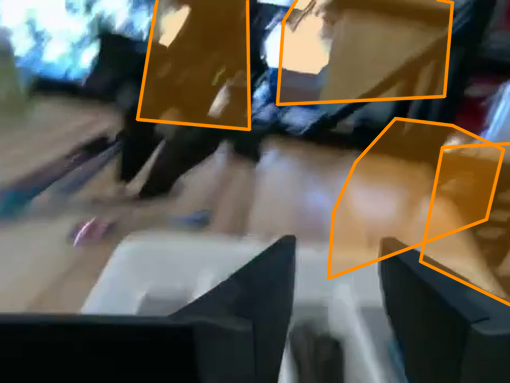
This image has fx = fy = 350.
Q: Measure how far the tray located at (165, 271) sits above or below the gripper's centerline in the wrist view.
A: Down: 0.10 meters
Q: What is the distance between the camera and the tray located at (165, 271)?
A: Around 0.28 meters
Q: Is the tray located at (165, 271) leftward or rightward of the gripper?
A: Left
